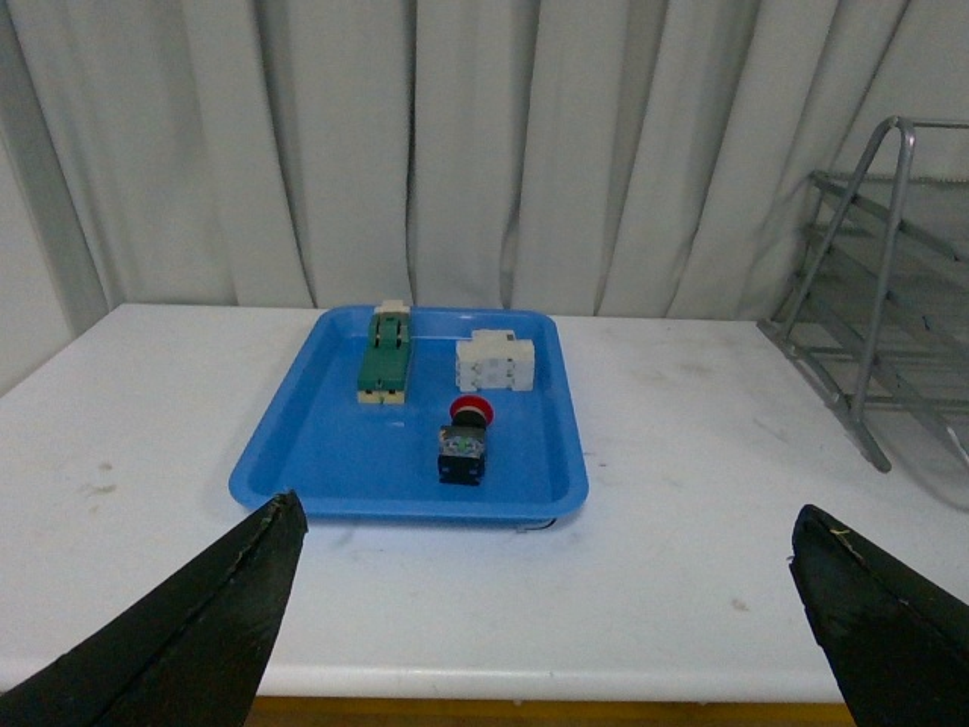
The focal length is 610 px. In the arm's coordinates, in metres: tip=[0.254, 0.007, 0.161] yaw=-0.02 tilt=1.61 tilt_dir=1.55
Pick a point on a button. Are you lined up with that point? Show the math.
Button: at (464, 441)
Where the gripper would land, going straight down: below the image
Gap right in the image ~ -0.017 m
Gap up in the image ~ 0.315 m
Image right, in the arm's axes = (cos(yaw), sin(yaw)) = (cos(-0.02), sin(-0.02)) = (1.000, -0.020)
Image up, in the arm's axes = (-sin(yaw), cos(yaw)) = (0.020, 1.000)
Move = gap right * image right + gap up * image up = -0.017 * (1.000, -0.020) + 0.315 * (0.020, 1.000) = (-0.011, 0.315) m
New position = tip + move = (0.254, 0.007) + (-0.011, 0.315) = (0.243, 0.322) m
Length of the move = sqrt((-0.011)**2 + 0.315**2) = 0.315 m
Lined up (within 0.02 m)? 0.315 >= 0.02, so no
